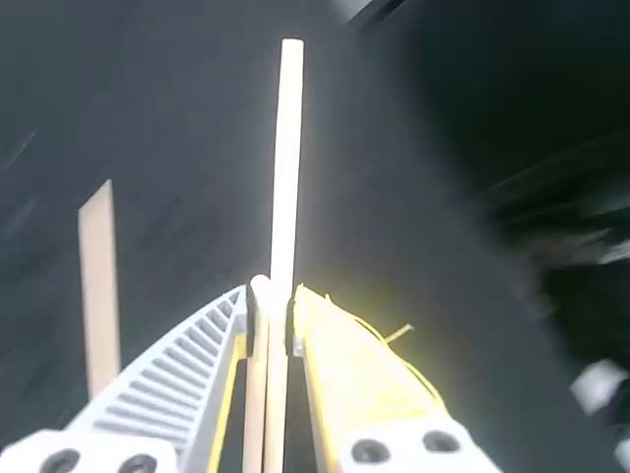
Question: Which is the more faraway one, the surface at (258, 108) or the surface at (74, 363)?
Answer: the surface at (258, 108)

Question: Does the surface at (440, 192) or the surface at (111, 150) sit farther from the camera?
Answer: the surface at (440, 192)

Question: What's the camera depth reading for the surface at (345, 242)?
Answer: 0.408 metres

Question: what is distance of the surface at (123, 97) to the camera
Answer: 0.351 metres

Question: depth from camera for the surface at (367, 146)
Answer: 0.447 metres

